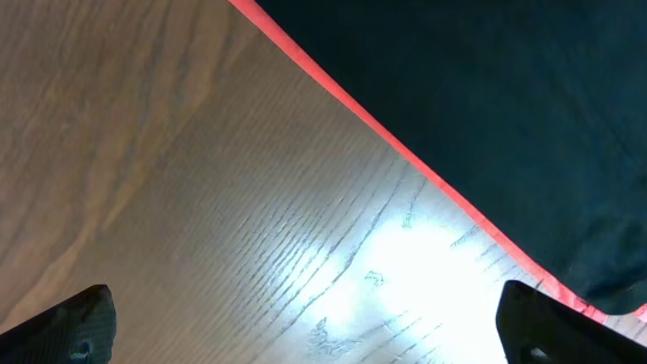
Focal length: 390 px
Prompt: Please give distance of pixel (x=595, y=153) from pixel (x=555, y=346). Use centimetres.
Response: About 26.7 centimetres, straight-line.

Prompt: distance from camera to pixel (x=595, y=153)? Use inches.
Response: 11.4 inches.

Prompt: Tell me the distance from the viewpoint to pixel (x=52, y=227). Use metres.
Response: I'd say 0.285 metres.

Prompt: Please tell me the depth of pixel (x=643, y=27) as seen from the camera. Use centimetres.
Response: It's about 26.8 centimetres away.

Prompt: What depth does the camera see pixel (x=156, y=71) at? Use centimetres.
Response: I'd say 25.7 centimetres.

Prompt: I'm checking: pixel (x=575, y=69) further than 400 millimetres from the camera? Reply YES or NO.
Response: NO

